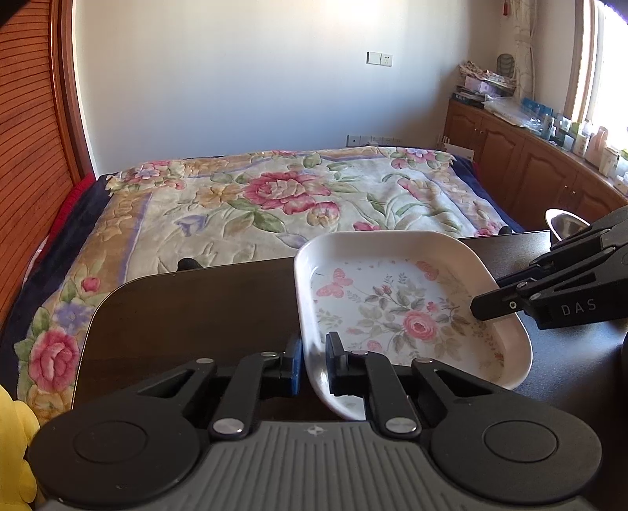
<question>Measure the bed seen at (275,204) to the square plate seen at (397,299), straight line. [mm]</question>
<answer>I'd say 666 millimetres.</answer>
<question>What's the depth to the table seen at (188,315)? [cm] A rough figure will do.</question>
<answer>It's 18 centimetres away.</answer>
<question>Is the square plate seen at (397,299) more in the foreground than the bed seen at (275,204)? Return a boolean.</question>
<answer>true</answer>
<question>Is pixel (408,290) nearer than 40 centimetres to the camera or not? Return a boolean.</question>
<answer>true</answer>
